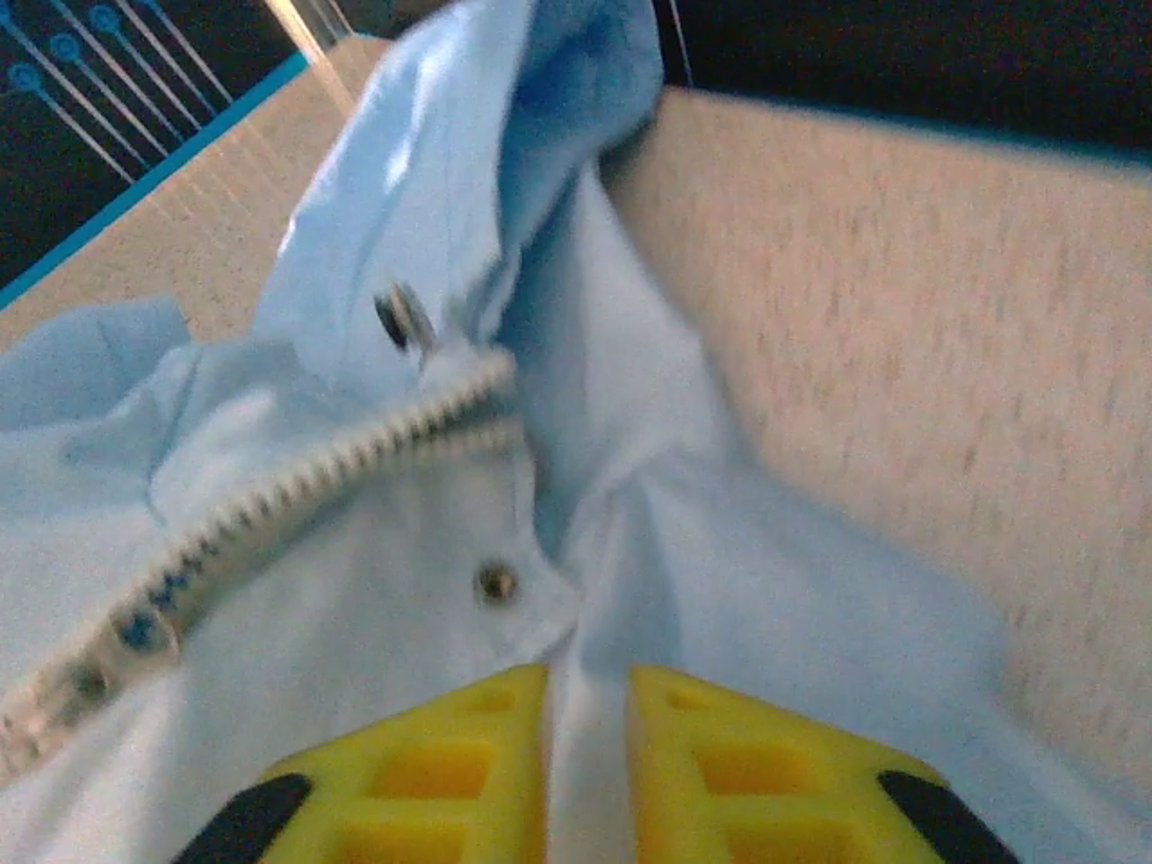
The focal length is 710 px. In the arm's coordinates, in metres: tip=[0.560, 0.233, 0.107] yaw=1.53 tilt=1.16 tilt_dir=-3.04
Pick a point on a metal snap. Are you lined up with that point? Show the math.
Metal snap: at (497, 584)
Spot straight below the gripper: (716, 824)
Gap right in the picture ≈ -0.042 m
Gap up in the picture ≈ 0.051 m
Picture right, in the arm's axes = (cos(yaw), sin(yaw)) = (cos(1.53), sin(1.53)) = (0.041, 0.999)
Picture up, in the arm's axes = (-sin(yaw), cos(yaw)) = (-0.999, 0.041)
Move = gap right * picture right + gap up * picture up = -0.042 * (0.041, 0.999) + 0.051 * (-0.999, 0.041) = (-0.053, -0.040) m
Goal = tip + move = (0.560, 0.233) + (-0.053, -0.040) = (0.507, 0.193) m
Length of the move = sqrt((-0.053)^2 + (-0.040)^2) = 0.066 m
Lined up (within 0.02 m)? 0.066 >= 0.02, so no
